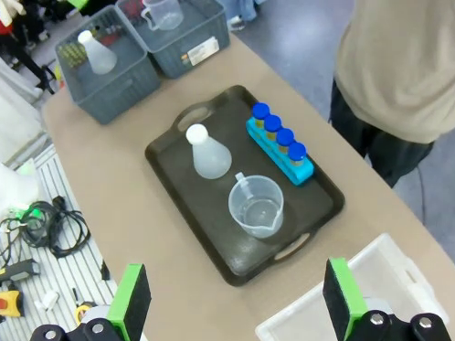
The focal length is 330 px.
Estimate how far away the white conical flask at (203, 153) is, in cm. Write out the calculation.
True span: about 6.8 cm
Edge pixels: (193, 164), (216, 141)
Span in the image = sqrt((216 - 193)^2 + (164 - 141)^2) = 33 px
Depth = focal length * true span / span in the image = 330 * 6.8 / 33 = 68.0 cm
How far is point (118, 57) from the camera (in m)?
0.935
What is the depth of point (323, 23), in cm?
205.0
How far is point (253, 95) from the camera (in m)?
0.753
